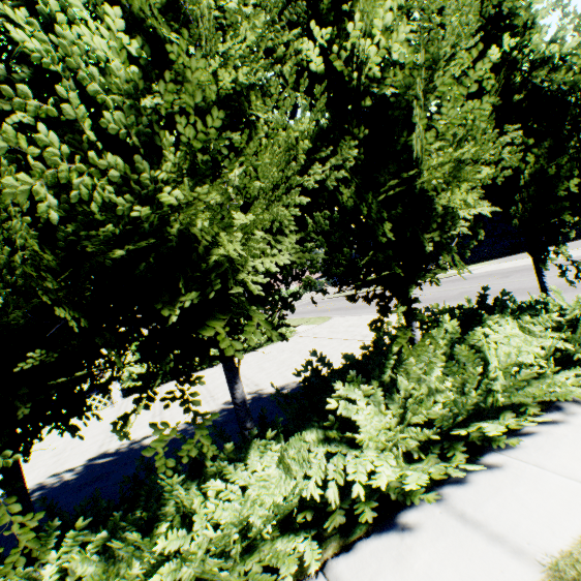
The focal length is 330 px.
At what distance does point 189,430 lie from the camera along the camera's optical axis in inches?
301

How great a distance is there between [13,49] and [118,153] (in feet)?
3.74

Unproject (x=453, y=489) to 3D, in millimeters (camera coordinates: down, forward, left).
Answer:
(1951, 3311, -1604)

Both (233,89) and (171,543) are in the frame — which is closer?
(171,543)

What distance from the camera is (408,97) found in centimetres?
323

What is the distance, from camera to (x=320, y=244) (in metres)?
3.01

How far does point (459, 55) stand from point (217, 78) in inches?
84.8

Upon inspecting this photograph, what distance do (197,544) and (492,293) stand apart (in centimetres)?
1338

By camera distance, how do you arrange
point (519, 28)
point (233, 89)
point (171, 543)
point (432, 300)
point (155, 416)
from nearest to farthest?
point (171, 543) → point (233, 89) → point (519, 28) → point (155, 416) → point (432, 300)

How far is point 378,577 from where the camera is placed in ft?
8.69

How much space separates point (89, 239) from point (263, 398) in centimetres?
674

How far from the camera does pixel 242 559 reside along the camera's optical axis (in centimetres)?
298

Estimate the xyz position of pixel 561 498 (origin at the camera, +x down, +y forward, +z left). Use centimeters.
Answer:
(175, 283, -229)

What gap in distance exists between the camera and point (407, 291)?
3.46 meters

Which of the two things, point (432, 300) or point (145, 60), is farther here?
point (432, 300)

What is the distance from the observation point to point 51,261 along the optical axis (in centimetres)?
242

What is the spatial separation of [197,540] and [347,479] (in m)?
1.37

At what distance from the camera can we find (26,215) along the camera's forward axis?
274 centimetres

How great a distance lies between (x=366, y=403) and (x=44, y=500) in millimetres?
3326

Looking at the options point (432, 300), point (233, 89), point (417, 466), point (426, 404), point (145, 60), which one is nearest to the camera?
point (145, 60)

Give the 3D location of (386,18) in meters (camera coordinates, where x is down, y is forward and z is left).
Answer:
(-2.55, 2.99, -0.89)

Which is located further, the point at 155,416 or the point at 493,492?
the point at 155,416

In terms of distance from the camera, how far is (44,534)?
8.63ft
